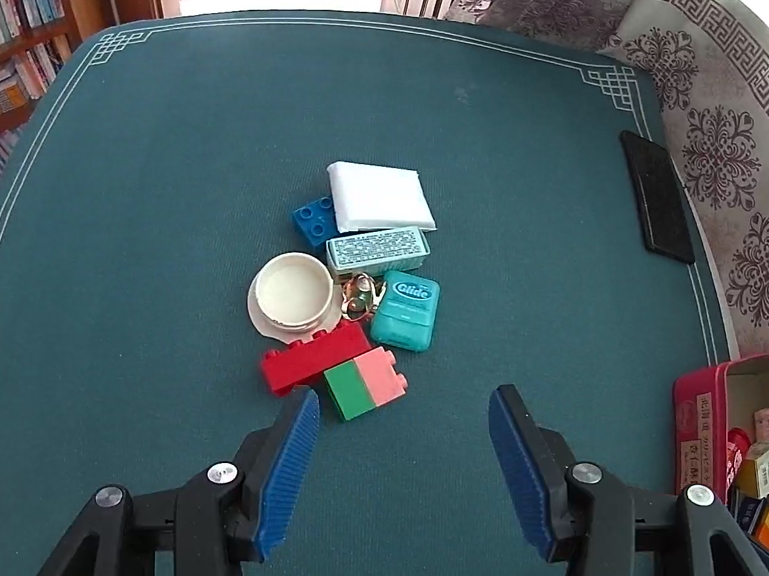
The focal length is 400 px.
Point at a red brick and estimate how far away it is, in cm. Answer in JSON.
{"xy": [311, 357], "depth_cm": 22.4}
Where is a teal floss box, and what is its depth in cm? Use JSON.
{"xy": [407, 309], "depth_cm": 26.1}
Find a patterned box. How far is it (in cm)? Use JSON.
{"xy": [378, 249], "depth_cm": 26.4}
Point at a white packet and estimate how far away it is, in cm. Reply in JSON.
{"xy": [381, 196], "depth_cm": 27.7}
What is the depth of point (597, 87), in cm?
43.2
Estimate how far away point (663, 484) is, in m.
0.261
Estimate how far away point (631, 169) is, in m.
0.379
